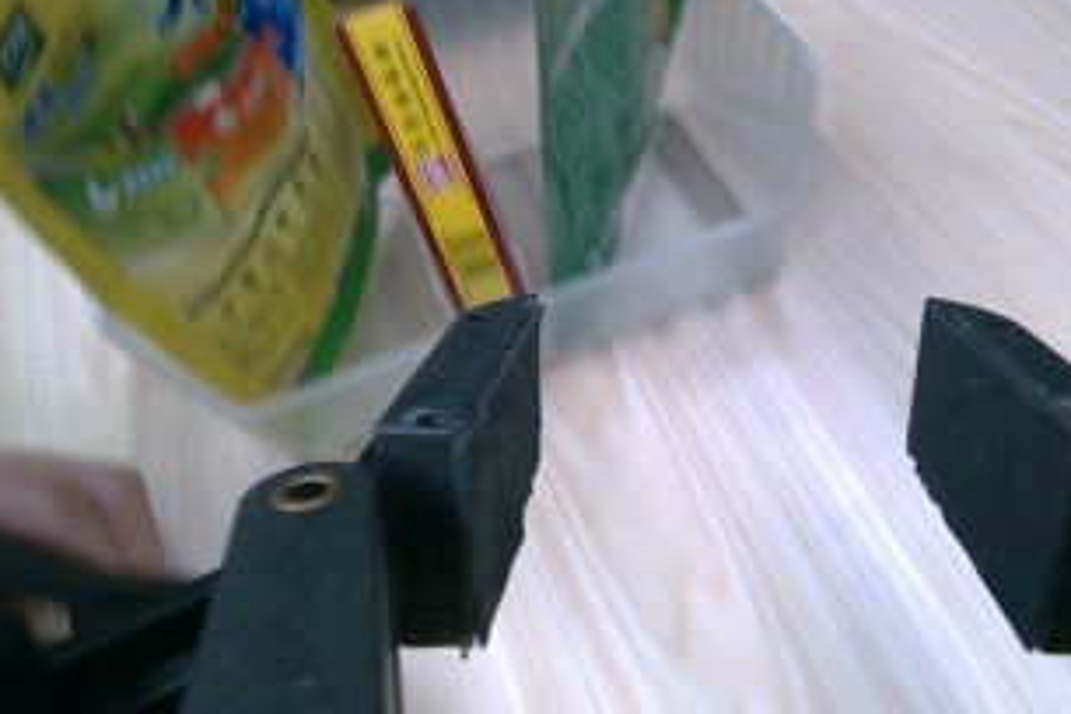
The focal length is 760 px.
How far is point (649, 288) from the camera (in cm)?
28.3
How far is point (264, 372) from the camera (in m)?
0.244
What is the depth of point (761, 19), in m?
0.284
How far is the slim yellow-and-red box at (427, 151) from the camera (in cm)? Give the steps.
True span ≈ 2.2 cm
Edge pixels: (396, 164), (464, 136)
Apparent span = √((464 − 396)² + (164 − 136)²) = 74 px
Depth = focal length × true span / apparent span = 760 × 2.2 / 74 = 22.6 cm
